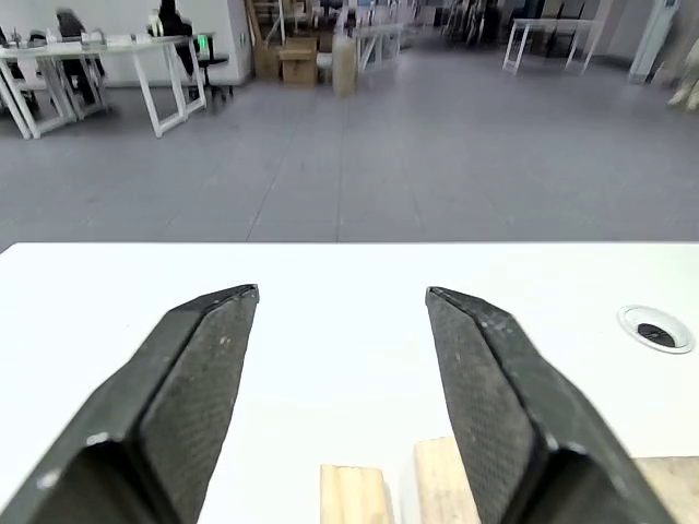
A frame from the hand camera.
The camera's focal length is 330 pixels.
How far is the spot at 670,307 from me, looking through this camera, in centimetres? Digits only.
32.1
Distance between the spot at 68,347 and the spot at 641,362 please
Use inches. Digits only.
18.9
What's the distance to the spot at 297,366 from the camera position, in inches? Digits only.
10.6
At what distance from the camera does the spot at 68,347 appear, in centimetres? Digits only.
28.3
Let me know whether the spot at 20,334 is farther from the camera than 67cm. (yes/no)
no
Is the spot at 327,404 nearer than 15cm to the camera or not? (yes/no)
no
